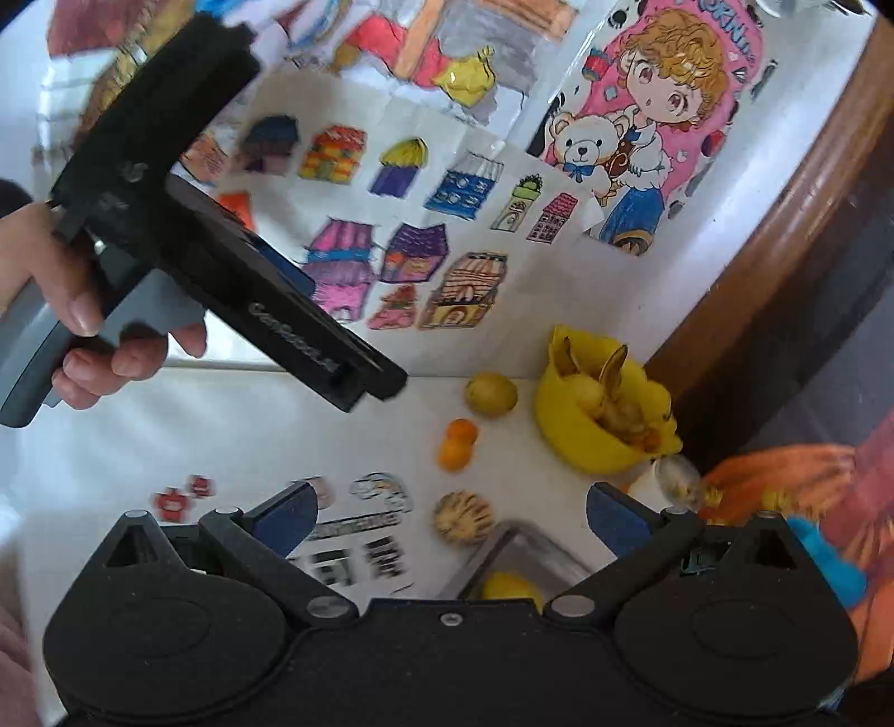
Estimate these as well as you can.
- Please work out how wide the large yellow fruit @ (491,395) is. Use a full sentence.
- Width-wise, the large yellow fruit @ (491,395) comes in at 6.1 cm.
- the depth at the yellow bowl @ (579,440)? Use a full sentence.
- The depth of the yellow bowl @ (579,440) is 46.0 cm.
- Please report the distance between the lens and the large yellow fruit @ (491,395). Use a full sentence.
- The camera is separated from the large yellow fruit @ (491,395) by 47.7 cm.
